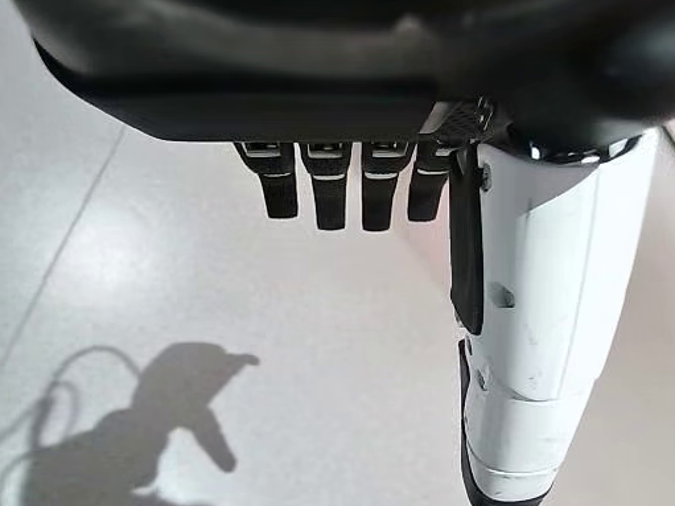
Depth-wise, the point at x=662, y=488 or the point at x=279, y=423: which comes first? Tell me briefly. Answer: Should be the point at x=279, y=423.
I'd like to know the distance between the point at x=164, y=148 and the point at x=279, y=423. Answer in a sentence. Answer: That's roughly 45.5 cm.
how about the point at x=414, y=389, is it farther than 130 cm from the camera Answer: no
